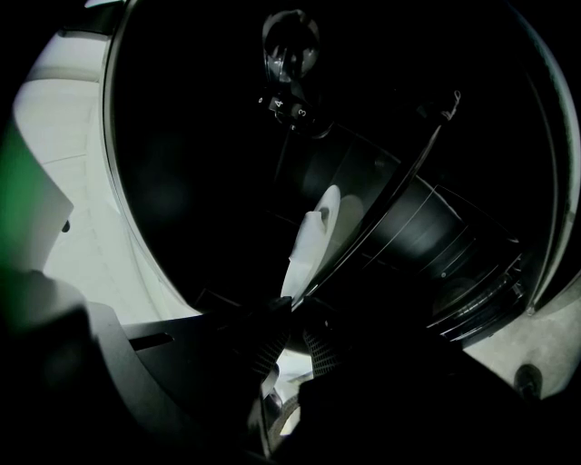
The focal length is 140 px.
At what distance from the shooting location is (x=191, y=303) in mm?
165

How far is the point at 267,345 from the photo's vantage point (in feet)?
0.247

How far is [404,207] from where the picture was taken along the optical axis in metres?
0.272

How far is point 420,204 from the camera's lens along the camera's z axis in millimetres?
255

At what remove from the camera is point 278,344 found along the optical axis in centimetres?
8.8

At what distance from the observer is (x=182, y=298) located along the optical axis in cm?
14.8

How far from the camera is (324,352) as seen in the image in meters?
0.074
